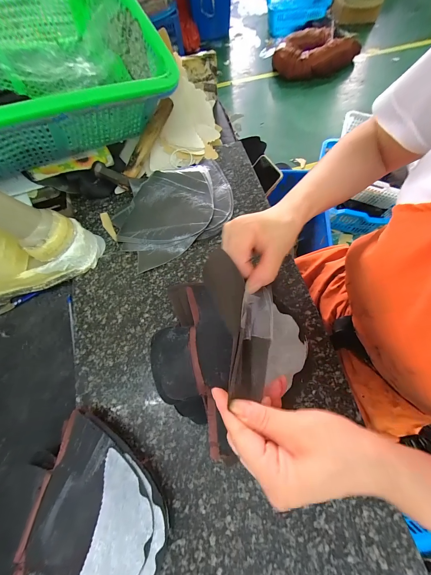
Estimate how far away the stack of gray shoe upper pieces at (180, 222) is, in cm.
38.6
